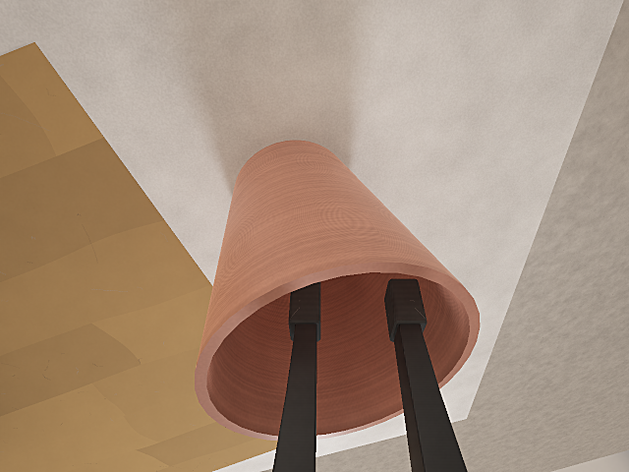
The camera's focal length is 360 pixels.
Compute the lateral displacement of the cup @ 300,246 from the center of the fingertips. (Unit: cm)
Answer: 1.5 to the left
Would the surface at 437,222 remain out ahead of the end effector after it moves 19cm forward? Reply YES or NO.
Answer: NO.
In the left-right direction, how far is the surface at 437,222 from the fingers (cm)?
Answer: 5.7 to the right
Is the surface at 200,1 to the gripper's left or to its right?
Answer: left
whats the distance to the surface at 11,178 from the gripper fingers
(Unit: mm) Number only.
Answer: 143
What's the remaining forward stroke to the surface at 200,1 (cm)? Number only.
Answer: 7.7
